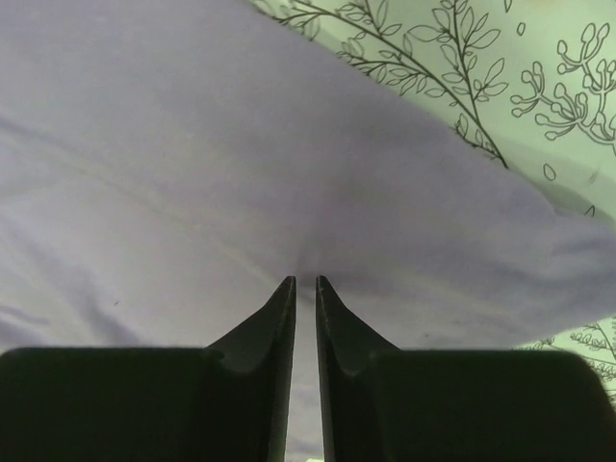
[request] Say which is nearer to the lens: pixel x=588, y=48 or pixel x=136, y=204. Return JSON.
[reply] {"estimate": "pixel x=588, y=48"}
[request] Depth of the purple cloth located at x=242, y=173 from the viewer in cm? Return JSON.
[reply] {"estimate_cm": 15.0}
[request] Where along the depth axis is pixel x=287, y=218, counting from the camera in cm? Return JSON.
[reply] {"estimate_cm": 15.9}
[request] In this picture, how far from the camera is pixel x=480, y=64 in cm? Return JSON.
[reply] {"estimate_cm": 11.3}
[request] Which of these is closer to the viewer: pixel x=282, y=299 or pixel x=522, y=316? Return JSON.
[reply] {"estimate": "pixel x=282, y=299"}
[request] What's the camera's distance to pixel x=334, y=65 in cm? Return JSON.
[reply] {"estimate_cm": 12.1}
[request] For the log: distance between the purple cloth located at x=242, y=173 and pixel x=282, y=299 in cm? Return JSON.
[reply] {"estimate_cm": 5.9}
[request] How much distance lies between pixel x=588, y=48 and pixel x=136, y=204, point to point in cm? Return JSON.
[reply] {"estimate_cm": 17.4}
